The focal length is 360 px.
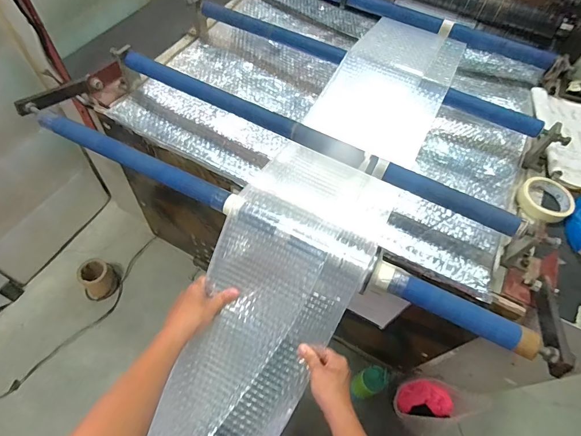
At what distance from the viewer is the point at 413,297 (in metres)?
0.516

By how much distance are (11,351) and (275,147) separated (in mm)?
1138

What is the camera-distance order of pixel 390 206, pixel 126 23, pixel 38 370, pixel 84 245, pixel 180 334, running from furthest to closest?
pixel 84 245, pixel 38 370, pixel 126 23, pixel 390 206, pixel 180 334

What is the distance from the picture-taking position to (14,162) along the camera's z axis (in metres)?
1.035

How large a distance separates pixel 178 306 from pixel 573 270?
0.680 metres

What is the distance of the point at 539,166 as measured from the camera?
2.558 ft

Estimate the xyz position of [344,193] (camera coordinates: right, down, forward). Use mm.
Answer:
(105, -49, 713)

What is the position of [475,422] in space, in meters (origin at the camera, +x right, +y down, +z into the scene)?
(0.575, 0.636, 1.176)

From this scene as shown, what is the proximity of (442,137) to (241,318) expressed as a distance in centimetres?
58.4

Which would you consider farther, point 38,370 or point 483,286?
point 38,370

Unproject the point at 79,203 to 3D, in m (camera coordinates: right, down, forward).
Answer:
(-0.806, -0.058, 1.350)

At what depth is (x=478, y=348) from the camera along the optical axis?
84.1 cm

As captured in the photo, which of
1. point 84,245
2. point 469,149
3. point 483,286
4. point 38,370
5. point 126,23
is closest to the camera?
point 483,286

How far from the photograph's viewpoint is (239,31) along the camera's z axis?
95.6cm

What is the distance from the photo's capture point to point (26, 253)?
123.5 cm

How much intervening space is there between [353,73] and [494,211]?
0.387 meters

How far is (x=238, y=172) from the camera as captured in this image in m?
0.724

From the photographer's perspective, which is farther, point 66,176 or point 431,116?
point 66,176

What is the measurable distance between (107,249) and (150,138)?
81.8 cm

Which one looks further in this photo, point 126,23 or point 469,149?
point 126,23

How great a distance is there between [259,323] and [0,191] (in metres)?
0.979

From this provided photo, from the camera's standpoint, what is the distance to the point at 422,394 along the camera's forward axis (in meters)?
1.109

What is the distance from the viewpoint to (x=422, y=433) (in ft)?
3.508
